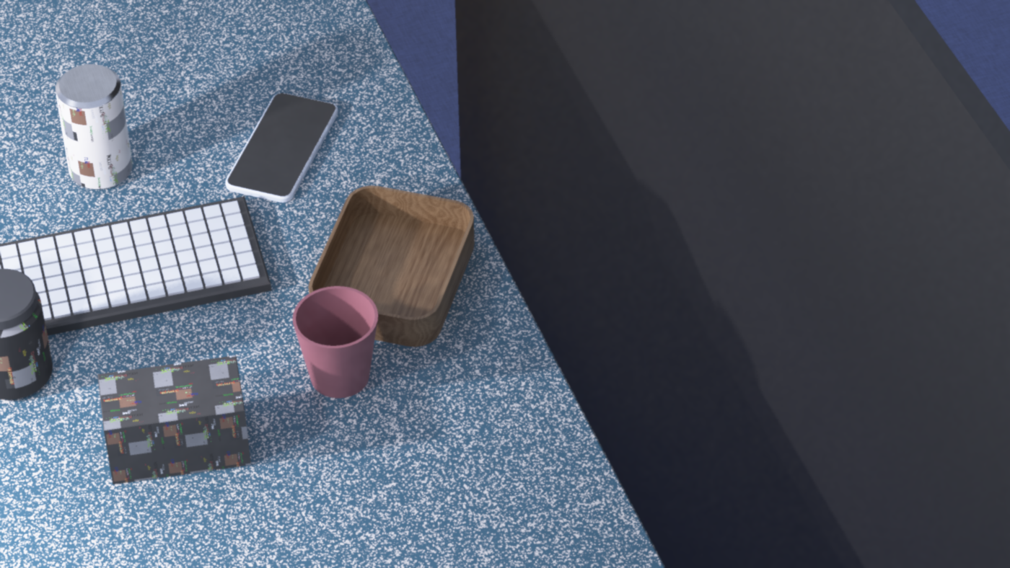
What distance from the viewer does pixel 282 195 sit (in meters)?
3.045

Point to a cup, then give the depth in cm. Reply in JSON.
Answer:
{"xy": [337, 339], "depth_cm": 288.4}

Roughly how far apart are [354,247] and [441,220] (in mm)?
93

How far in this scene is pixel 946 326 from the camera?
2452 millimetres

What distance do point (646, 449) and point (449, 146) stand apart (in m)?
0.967

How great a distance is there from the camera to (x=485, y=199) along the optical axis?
3.849 m

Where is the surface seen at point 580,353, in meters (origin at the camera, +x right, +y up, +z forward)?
(0.092, -0.085, 3.600)

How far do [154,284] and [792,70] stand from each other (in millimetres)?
707

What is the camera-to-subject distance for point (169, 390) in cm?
276.5

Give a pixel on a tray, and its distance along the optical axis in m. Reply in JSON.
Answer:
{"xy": [400, 259], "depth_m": 2.986}

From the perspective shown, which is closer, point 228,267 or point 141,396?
point 141,396

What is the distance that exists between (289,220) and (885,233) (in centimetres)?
74.2

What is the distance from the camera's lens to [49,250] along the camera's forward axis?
298.6cm

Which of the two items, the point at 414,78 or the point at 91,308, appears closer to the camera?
the point at 91,308

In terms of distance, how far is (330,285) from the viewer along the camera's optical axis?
2.962m

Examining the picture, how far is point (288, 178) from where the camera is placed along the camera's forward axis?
306.3cm

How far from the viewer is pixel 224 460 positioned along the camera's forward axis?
2.792m

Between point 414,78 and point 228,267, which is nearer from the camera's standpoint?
point 228,267

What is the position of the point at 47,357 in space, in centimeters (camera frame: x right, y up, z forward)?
(-44.2, -7.1, 285.9)
